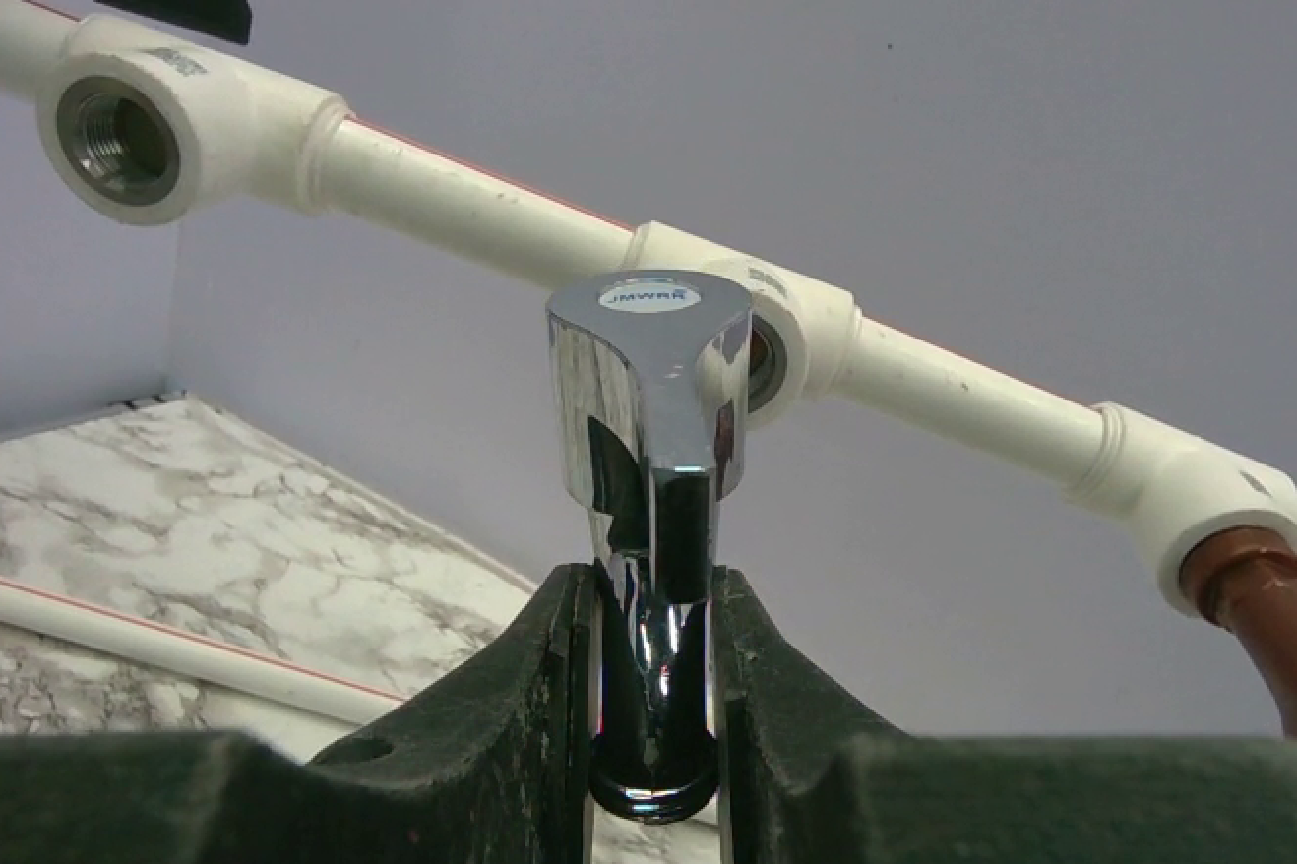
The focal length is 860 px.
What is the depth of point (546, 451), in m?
0.726
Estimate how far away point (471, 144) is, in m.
0.663
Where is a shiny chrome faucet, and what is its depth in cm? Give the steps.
Location: (650, 329)
Opposite edges: (649, 270), (649, 821)
Size in pixels = 821 - 270 = 551 px
Real size ~ 8.0 cm
Depth = focal length * real size / size in pixels = 860 * 8.0 / 551 = 12.5 cm
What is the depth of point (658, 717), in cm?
12.1
